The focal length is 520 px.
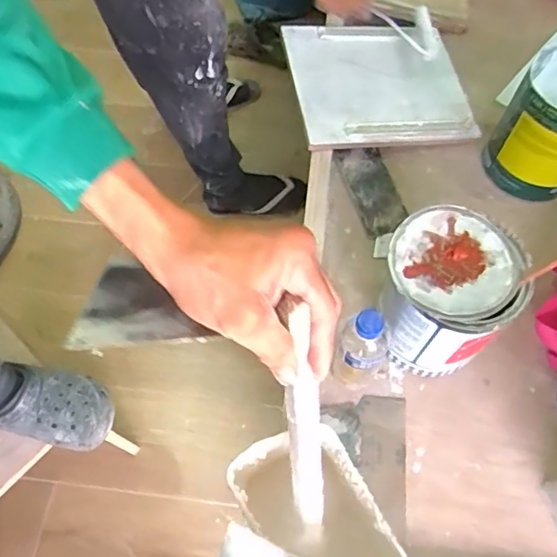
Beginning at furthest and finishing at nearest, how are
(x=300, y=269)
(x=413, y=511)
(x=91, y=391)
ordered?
(x=91, y=391), (x=413, y=511), (x=300, y=269)

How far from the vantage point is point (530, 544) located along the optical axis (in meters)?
0.675

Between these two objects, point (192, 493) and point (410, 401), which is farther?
point (192, 493)

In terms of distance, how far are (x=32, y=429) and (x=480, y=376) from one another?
64.9 cm

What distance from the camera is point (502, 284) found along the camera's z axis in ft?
2.010

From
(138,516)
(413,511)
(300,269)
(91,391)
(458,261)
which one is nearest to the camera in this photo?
(300,269)

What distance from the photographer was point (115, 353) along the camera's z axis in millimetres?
1102

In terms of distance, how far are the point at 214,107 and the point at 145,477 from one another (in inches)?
28.80

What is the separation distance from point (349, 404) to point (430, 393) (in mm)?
121

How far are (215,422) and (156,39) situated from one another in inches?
28.54

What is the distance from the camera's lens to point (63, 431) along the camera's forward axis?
0.735 meters

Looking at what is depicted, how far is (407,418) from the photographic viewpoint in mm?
738

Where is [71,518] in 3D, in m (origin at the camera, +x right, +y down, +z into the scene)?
(-0.390, 0.452, 0.984)

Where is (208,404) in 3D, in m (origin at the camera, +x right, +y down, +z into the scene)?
(-0.144, 0.259, 1.072)

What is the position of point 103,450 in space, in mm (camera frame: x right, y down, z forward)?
(-349, 343, 1043)

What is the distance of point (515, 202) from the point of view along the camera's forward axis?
2.999ft

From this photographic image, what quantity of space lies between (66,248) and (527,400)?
39.82 inches

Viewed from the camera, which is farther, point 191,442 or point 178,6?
point 191,442

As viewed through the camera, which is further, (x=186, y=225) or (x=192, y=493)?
(x=192, y=493)

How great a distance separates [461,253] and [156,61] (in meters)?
0.630

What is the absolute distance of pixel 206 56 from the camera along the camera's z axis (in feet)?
2.977

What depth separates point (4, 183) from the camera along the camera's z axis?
1250mm

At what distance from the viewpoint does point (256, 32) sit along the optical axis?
1520mm
